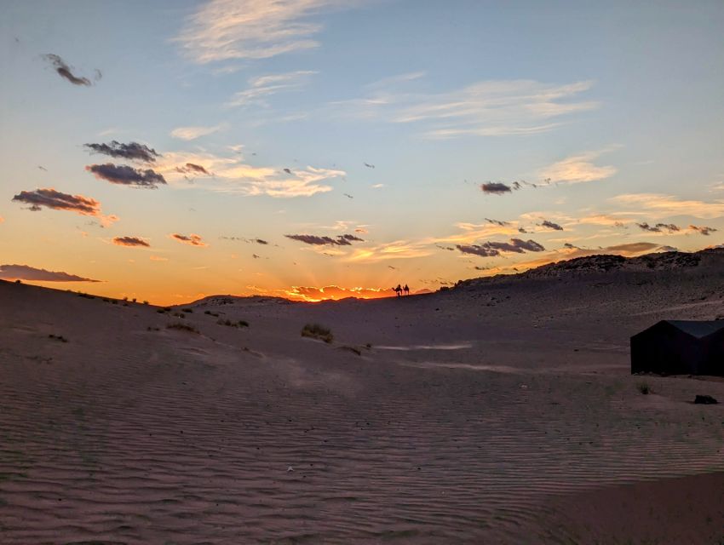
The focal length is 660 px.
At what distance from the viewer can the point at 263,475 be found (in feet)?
28.0

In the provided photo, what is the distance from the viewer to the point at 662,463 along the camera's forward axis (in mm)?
10258

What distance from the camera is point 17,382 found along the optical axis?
1252 centimetres

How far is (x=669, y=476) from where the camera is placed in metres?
9.38

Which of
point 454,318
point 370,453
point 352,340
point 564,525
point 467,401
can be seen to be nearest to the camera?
point 564,525

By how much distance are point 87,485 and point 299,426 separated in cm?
538

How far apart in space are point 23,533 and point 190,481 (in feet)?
7.57

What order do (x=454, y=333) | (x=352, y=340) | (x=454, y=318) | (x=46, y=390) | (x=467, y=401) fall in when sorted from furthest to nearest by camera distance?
(x=454, y=318)
(x=454, y=333)
(x=352, y=340)
(x=467, y=401)
(x=46, y=390)

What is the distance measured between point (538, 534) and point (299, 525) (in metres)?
2.53

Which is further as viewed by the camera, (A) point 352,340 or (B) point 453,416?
(A) point 352,340

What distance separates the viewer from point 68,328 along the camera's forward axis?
20.5 m

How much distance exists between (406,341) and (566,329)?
16.5m

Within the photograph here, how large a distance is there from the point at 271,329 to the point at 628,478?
1358 inches

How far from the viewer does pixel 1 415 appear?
10.0 m

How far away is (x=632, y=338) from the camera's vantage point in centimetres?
3108

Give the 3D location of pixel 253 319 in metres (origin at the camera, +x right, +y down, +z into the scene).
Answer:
(-8.72, 3.80, 52.78)

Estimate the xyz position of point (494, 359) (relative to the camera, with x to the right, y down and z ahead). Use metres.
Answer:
(7.57, 4.99, 37.56)

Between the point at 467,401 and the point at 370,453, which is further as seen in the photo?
the point at 467,401

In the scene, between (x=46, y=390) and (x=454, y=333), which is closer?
(x=46, y=390)

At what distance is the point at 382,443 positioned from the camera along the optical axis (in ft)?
37.0

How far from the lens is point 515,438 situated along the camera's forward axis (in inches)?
485

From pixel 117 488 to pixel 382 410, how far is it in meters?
8.43

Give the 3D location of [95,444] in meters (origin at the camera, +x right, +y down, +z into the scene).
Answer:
(-3.70, 2.40, 9.14)
